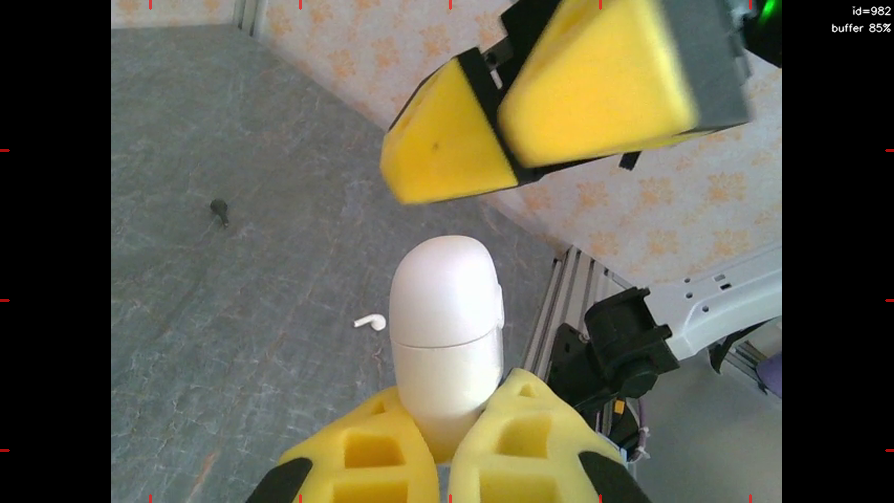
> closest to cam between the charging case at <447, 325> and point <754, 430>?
The charging case at <447, 325>
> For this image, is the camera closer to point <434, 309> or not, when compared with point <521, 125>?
Yes
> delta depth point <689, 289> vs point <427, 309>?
Approx. 30.5 cm
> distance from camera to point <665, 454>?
Approx. 49.6 cm
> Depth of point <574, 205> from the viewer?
Approx. 70.8 cm
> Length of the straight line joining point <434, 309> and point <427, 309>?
Approx. 0.1 cm
